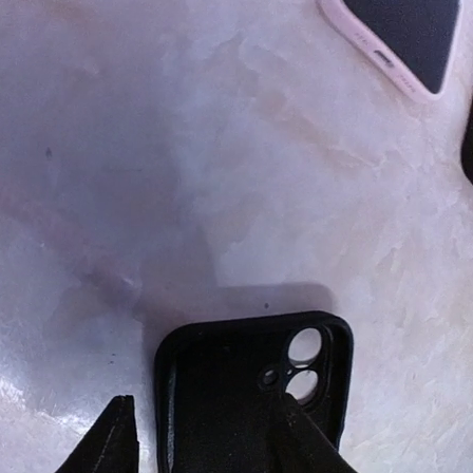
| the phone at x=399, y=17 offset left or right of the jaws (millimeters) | 89 right |
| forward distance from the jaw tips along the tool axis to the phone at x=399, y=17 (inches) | 3.8 |
